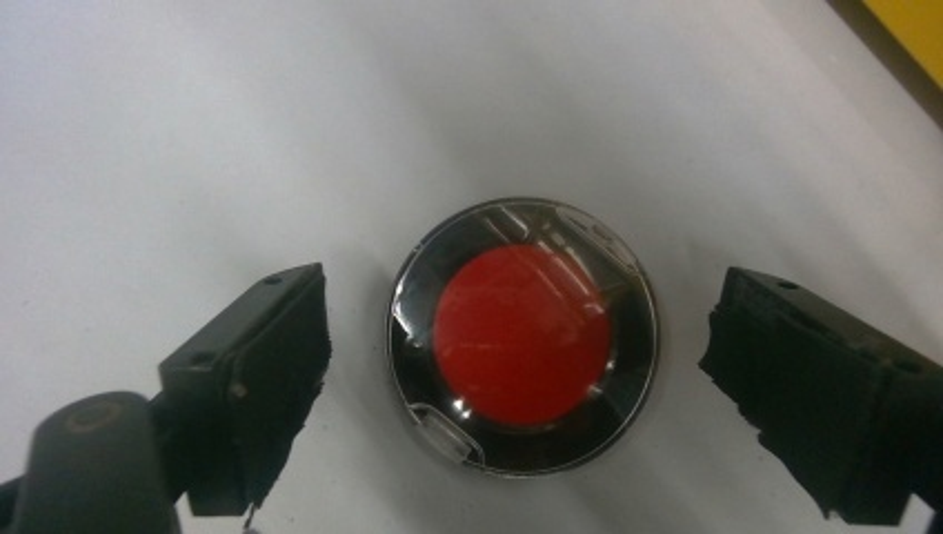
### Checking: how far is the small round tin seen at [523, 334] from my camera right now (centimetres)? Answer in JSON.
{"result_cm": 10.7}

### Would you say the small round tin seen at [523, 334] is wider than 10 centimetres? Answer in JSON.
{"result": false}

